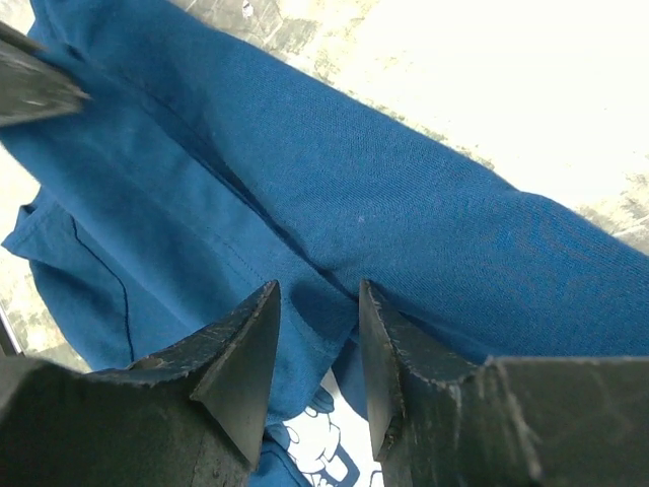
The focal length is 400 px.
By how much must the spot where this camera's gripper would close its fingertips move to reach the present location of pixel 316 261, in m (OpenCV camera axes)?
(-0.001, -0.011, 0.005)

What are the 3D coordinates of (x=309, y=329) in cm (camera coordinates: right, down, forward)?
(-0.9, 3.5, 15.8)

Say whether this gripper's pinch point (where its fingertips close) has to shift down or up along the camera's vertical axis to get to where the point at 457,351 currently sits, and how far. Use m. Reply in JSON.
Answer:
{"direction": "down", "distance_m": 0.018}

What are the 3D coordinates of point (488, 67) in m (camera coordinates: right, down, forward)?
(0.047, -0.052, 0.119)

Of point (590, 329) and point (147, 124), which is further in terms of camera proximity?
point (147, 124)

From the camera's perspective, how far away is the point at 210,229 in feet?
0.58

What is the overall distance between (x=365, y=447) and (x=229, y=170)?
0.433 ft

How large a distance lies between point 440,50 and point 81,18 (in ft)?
0.62

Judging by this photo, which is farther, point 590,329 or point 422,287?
point 422,287

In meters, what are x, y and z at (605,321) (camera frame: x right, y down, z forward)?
(0.072, 0.021, 0.104)

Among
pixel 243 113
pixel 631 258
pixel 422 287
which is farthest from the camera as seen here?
pixel 243 113

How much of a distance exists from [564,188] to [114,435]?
0.12m

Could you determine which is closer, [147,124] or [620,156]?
[620,156]

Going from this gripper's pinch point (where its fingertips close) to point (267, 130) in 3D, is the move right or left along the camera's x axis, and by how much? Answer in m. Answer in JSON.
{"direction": "left", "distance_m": 0.021}

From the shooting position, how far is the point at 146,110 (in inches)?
7.54

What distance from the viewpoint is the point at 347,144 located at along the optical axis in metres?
0.14

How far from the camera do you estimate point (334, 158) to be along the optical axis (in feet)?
0.48

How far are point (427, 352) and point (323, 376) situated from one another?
3.52 inches

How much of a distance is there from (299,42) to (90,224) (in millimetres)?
118

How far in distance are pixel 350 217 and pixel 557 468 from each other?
118 mm

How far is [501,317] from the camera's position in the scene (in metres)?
0.12

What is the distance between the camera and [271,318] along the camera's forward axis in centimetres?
12.9

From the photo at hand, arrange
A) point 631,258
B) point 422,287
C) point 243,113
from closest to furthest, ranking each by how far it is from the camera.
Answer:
1. point 631,258
2. point 422,287
3. point 243,113

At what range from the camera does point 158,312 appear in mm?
223

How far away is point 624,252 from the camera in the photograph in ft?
0.33

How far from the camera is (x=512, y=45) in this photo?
0.11 m

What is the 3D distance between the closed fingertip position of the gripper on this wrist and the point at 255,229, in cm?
4.0
